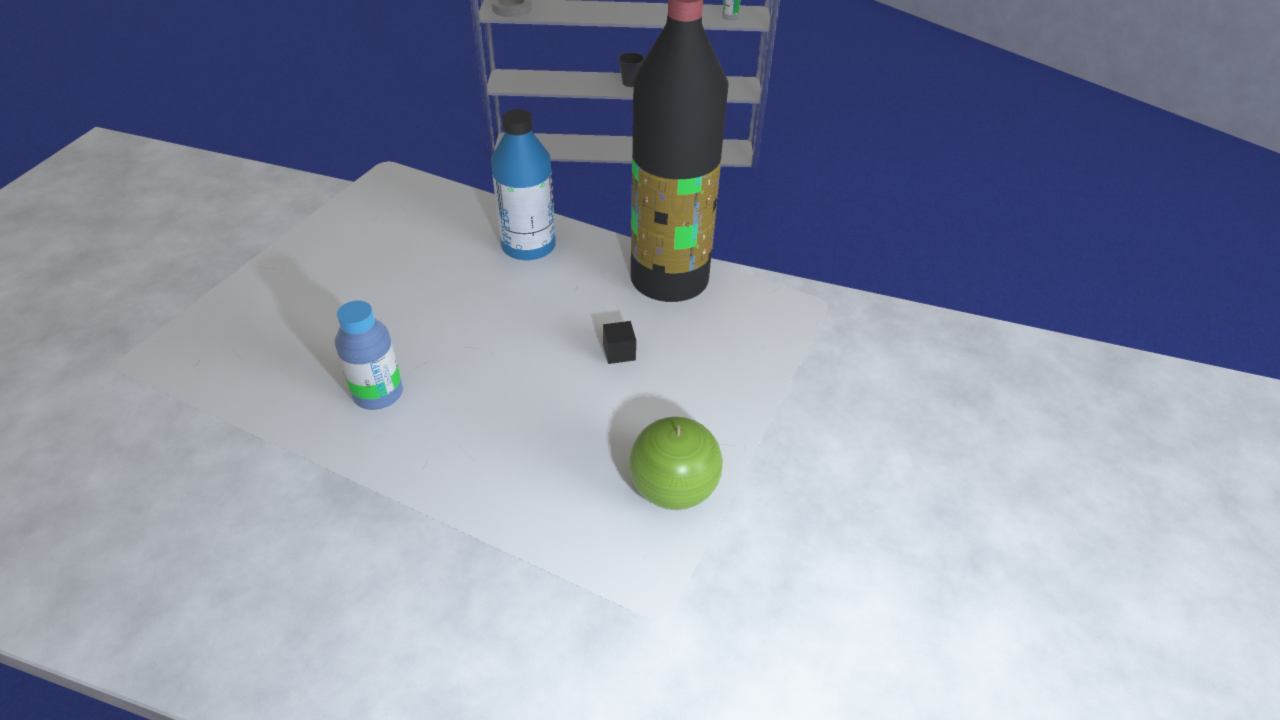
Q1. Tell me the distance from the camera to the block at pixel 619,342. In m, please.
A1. I'd estimate 0.84 m.

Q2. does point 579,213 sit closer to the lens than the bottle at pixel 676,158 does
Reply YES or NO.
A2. NO.

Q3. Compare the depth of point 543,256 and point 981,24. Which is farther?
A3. Probably point 981,24.

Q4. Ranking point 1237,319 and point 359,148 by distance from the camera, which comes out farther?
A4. Point 359,148 is farther.

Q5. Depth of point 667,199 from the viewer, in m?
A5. Its depth is about 0.83 m.

